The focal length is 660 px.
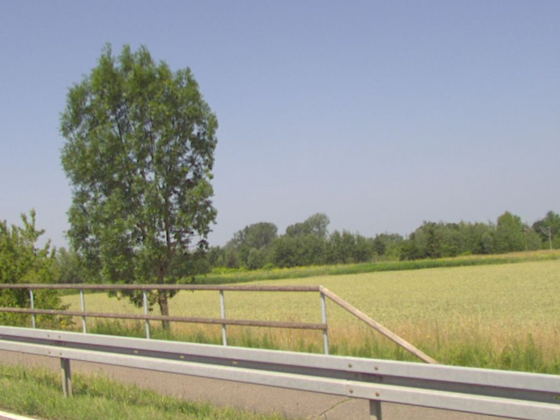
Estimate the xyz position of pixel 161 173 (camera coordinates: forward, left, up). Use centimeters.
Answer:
(1571, 286, 87)

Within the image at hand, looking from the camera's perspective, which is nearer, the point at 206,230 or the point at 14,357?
the point at 14,357

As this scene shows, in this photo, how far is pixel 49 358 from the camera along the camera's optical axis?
11200mm

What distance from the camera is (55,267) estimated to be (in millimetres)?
20769

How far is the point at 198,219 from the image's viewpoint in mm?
13871

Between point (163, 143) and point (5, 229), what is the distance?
6.14 m

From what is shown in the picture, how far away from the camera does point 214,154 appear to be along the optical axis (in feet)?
49.8

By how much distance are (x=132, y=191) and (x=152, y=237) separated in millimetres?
1052

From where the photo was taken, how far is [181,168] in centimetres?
1417

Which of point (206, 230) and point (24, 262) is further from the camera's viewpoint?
point (24, 262)

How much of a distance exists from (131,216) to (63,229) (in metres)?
2.46

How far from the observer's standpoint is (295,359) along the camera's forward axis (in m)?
9.92

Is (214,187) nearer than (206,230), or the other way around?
(214,187)

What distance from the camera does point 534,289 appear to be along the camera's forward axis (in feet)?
103

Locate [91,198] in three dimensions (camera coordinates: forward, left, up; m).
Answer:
(14.28, 4.19, 0.25)

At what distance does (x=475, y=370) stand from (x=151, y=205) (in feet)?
24.6

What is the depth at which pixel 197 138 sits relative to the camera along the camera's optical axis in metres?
14.5

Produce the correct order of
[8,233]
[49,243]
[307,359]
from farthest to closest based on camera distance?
[49,243], [8,233], [307,359]

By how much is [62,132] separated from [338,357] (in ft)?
27.8

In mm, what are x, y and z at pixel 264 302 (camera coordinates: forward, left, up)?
(34040, 886, -4687)

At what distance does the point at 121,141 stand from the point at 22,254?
22.3 ft

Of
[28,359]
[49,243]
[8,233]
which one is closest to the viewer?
[28,359]

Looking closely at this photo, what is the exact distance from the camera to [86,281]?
43.6 feet
